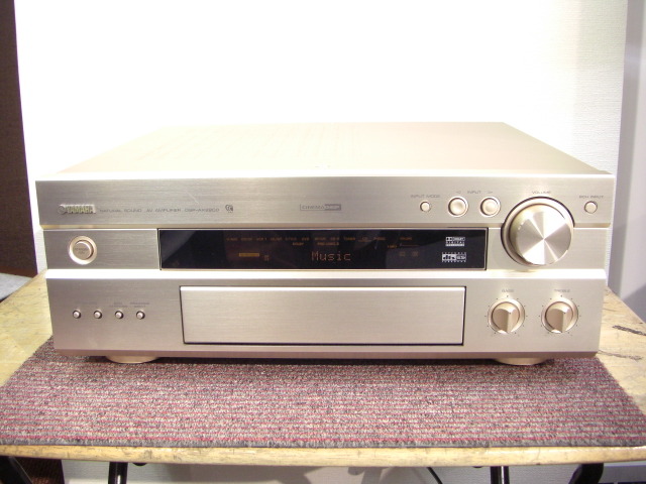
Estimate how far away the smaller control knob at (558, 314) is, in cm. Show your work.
Endpoints: (543, 316), (577, 316)
Actual size ≈ 2.6 cm
Apparent size = 577 - 543 = 34 px
Focal length ≈ 710 px
Distance from the camera = focal length × actual size / apparent size = 710 × 2.6 / 34 = 54.3 cm
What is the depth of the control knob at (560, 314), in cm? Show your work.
Endpoints: (543, 316), (577, 316)
Actual size ≈ 2.6 cm
Apparent size = 577 - 543 = 34 px
Distance from the camera = focal length × actual size / apparent size = 710 × 2.6 / 34 = 54.3 cm
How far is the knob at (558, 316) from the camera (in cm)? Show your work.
Endpoints: (543, 316), (577, 316)
Actual size ≈ 2.6 cm
Apparent size = 577 - 543 = 34 px
Distance from the camera = focal length × actual size / apparent size = 710 × 2.6 / 34 = 54.3 cm
